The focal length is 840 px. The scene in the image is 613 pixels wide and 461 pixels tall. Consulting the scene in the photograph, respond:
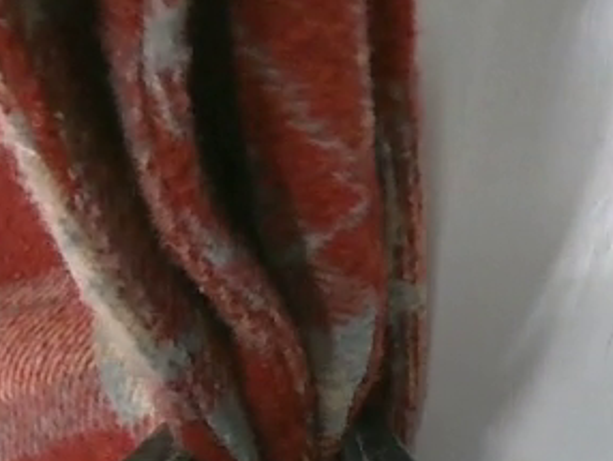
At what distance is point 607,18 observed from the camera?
0.144m

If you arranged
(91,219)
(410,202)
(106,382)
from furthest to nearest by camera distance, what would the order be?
(106,382) → (410,202) → (91,219)

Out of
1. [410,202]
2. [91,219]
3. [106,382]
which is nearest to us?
[91,219]

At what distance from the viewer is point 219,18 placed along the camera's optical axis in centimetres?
11.2

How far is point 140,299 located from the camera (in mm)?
108

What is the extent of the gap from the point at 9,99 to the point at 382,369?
0.220 feet

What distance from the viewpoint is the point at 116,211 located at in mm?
107

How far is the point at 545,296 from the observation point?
148 mm

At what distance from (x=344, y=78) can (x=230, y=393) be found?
4.5 cm

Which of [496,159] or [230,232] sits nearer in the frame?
[230,232]

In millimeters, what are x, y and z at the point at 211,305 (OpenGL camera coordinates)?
(-13, -10, -113)

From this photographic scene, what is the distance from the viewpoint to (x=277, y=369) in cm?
11.4

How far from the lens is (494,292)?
15.3 centimetres

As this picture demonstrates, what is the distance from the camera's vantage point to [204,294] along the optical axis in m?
0.112

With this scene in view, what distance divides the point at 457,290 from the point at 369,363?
0.040 metres

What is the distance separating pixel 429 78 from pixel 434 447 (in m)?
0.070

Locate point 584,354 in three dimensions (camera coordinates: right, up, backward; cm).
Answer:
(4.8, -2.2, -14.4)

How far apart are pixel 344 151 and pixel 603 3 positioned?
0.194 ft

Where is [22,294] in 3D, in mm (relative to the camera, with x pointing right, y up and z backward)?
(-61, -14, -181)

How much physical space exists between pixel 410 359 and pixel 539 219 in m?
0.035

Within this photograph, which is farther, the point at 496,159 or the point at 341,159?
the point at 496,159

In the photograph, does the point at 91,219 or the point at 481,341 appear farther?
the point at 481,341

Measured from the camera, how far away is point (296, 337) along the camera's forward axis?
0.117m
